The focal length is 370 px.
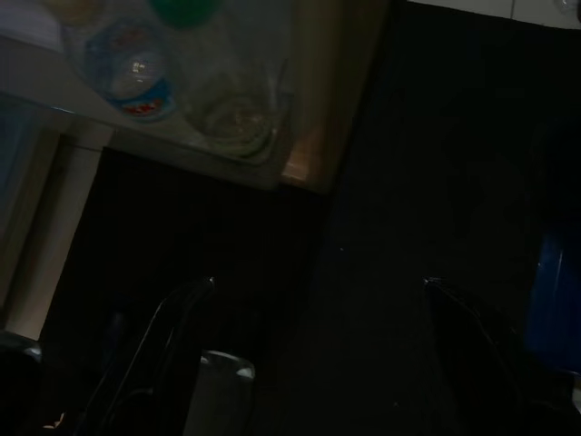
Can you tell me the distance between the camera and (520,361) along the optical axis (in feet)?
0.231

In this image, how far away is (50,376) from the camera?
1.126 feet

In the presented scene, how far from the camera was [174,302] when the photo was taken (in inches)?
3.33

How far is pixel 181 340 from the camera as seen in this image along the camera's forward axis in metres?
0.078

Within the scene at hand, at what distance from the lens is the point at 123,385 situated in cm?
6.6

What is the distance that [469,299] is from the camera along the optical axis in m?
0.089

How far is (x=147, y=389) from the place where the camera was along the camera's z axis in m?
0.066
